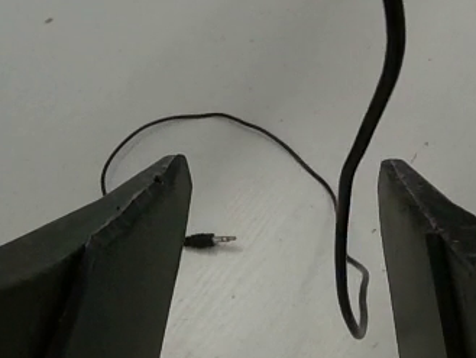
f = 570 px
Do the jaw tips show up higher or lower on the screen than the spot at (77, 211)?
Higher
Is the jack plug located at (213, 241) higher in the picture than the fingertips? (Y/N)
N
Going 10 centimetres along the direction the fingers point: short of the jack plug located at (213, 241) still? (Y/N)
N
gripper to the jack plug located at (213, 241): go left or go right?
Left
